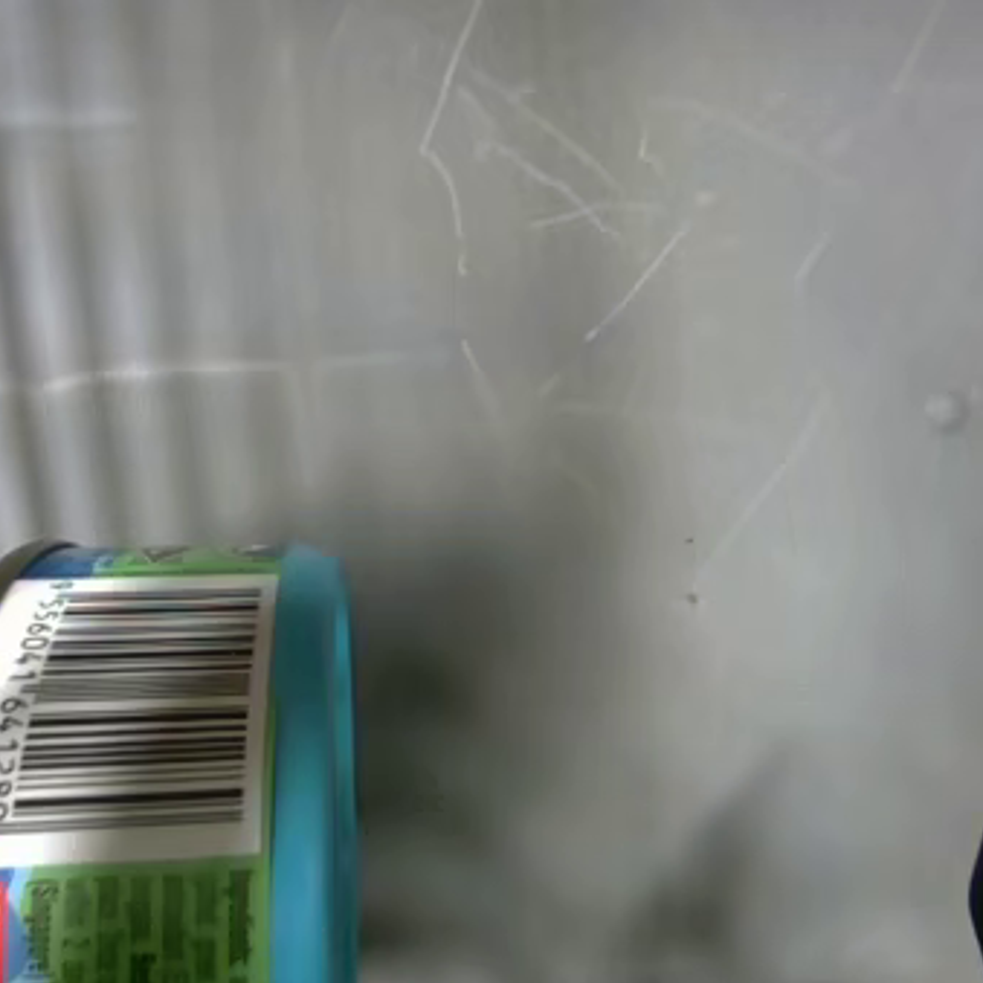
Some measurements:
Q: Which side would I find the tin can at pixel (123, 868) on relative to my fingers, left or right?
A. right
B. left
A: B
